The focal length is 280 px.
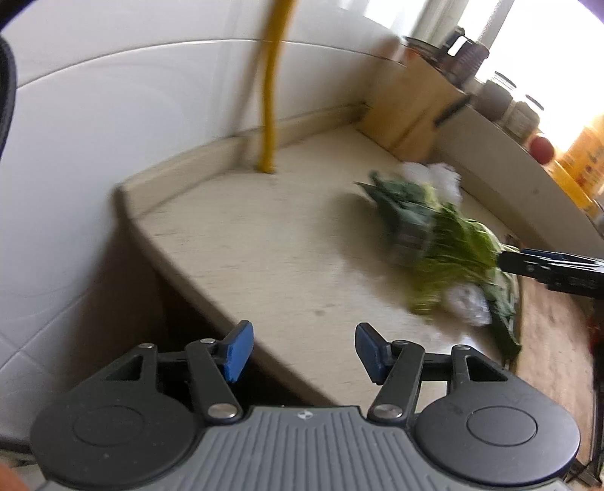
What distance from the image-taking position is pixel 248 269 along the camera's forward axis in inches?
9.76

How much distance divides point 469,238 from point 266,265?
21.6 centimetres

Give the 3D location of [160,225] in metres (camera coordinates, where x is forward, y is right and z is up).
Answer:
(0.246, -0.138, 0.029)

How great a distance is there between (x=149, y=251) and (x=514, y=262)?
38.3cm

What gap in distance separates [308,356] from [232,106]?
10.50 inches

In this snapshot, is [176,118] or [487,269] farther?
[487,269]

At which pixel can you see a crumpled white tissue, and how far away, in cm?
[434, 178], 42.8 cm

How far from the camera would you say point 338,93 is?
1.437ft

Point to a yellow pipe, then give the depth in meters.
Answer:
[270,94], 0.274 meters

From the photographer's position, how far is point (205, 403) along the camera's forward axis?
61 mm

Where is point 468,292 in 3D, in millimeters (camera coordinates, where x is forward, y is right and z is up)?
(269, 182, -40)

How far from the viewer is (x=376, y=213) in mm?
352

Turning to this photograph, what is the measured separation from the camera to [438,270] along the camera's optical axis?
0.925 ft

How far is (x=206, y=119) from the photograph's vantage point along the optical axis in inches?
10.20

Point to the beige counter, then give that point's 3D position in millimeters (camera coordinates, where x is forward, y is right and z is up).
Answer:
(264, 242), at (272, -37, 13)

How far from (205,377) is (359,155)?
437mm

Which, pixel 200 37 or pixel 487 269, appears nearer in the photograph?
pixel 200 37

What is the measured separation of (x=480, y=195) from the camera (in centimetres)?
53.8

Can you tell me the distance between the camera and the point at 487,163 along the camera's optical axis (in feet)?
1.64
